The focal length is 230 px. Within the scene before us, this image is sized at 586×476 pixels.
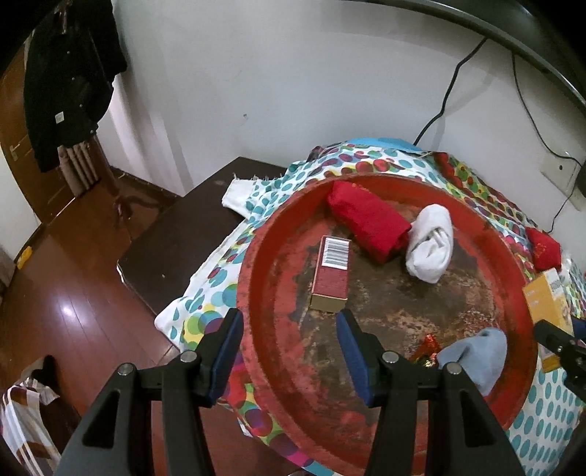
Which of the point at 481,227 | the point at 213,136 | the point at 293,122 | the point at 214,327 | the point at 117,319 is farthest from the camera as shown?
the point at 117,319

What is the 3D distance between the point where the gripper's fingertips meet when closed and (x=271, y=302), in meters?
0.07

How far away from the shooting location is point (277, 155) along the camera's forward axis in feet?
1.95

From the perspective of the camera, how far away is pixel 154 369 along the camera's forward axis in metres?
0.07

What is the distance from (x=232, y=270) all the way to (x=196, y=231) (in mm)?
282

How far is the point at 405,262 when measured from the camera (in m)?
0.22

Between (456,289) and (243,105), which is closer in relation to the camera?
(456,289)

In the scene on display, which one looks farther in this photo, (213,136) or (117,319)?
(117,319)

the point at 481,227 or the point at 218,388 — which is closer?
the point at 218,388

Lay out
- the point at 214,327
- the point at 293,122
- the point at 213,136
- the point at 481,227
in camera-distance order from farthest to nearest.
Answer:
the point at 213,136 > the point at 293,122 > the point at 481,227 > the point at 214,327

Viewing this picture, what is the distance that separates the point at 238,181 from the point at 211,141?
284 mm

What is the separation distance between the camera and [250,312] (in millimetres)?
156

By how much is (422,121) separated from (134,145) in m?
1.50

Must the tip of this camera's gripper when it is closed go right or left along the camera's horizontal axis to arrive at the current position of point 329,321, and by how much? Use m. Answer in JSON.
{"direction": "right", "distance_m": 0.035}

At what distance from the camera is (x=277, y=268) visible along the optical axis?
21.8cm

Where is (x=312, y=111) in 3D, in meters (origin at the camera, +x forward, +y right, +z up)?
(0.444, 0.054, 0.323)

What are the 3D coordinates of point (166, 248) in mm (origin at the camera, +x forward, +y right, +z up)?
(431, -262, 7)

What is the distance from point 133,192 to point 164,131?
733 mm

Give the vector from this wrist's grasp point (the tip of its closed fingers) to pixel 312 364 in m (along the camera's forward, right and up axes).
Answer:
(0.031, 0.019, -0.054)

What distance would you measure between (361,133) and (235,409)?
51.4 cm

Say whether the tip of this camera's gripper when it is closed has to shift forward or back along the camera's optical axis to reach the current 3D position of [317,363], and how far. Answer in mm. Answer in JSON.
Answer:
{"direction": "forward", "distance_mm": 31}

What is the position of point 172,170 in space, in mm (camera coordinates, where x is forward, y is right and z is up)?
(985, -597, 420)

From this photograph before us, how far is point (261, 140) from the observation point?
0.58 m

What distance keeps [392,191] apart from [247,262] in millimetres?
216

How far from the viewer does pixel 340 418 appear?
132 millimetres

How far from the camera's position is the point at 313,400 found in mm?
143

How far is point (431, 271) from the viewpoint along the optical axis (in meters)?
0.16
